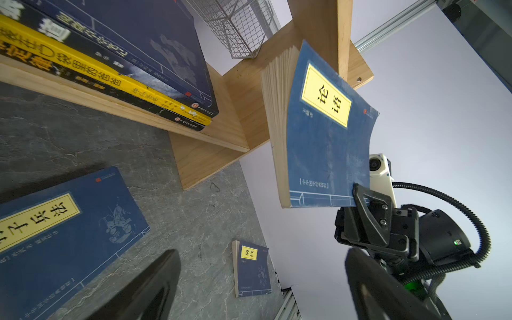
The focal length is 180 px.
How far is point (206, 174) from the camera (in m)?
0.445
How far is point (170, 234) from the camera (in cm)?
38.3
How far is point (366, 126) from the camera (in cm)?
24.7
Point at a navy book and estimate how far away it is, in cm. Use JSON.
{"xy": [324, 132], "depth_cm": 18.8}
